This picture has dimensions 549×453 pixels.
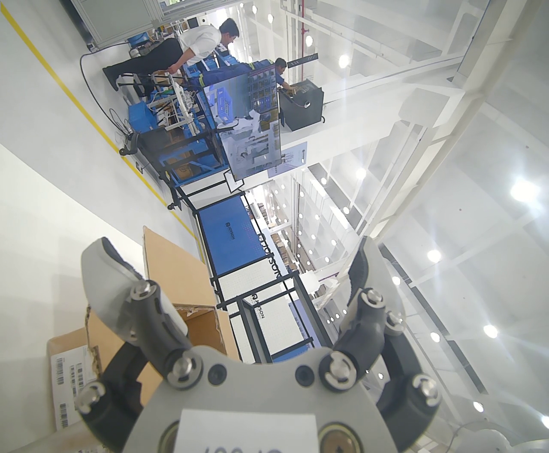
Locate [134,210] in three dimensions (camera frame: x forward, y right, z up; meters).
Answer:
(1.960, -1.241, 0.192)

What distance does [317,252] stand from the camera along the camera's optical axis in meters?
7.495

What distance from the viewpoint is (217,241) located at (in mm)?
3806

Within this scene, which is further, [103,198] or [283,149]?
[283,149]

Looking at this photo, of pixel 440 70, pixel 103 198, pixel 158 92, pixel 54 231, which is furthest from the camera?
pixel 440 70

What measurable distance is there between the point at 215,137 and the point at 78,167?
5.259 ft

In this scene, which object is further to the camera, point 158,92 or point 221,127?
point 158,92

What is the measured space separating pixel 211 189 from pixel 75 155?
2582mm

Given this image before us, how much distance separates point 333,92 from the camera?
12.592 ft

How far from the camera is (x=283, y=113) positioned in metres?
3.597

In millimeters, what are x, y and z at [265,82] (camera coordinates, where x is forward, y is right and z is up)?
(2248, 33, 1659)

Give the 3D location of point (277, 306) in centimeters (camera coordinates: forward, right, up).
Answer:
(319.8, 24.0, -119.8)

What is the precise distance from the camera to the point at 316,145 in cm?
399.9

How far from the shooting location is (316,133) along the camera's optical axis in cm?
376.9

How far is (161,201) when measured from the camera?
2739 mm

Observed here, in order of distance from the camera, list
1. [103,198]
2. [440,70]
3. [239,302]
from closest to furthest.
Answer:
[239,302] → [103,198] → [440,70]

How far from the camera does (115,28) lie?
207.6 cm

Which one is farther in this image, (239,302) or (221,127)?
(221,127)

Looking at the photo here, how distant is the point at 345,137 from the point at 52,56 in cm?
433.8

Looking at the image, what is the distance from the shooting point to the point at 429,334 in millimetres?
7428

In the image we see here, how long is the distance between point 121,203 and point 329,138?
374.6 cm

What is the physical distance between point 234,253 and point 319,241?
450.8 centimetres

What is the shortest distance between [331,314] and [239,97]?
7586 millimetres
